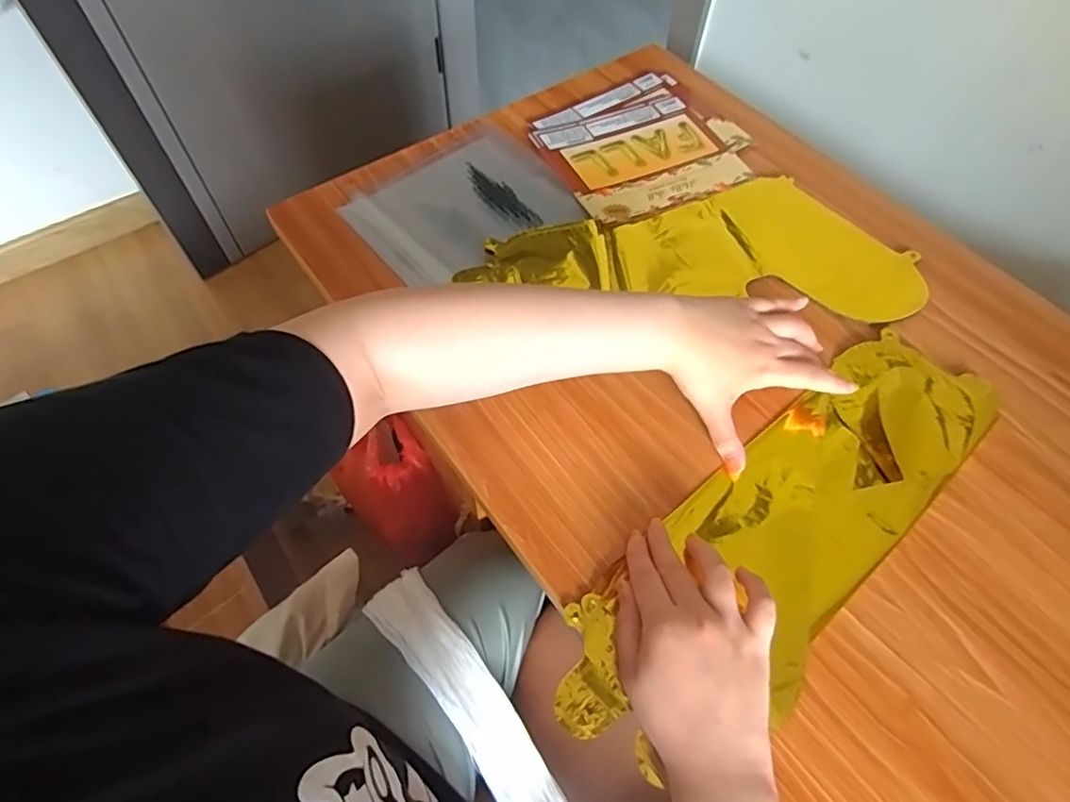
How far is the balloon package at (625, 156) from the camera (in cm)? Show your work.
Endpoints: (581, 205), (748, 134)
True size ≈ 20.8 cm
Size in pixels = √((748 - 581)² + (205 - 134)²) = 181 px
Focal length ≈ 590 px
Depth = focal length × true size / size in pixels = 590 × 20.8 / 181 = 67.8 cm
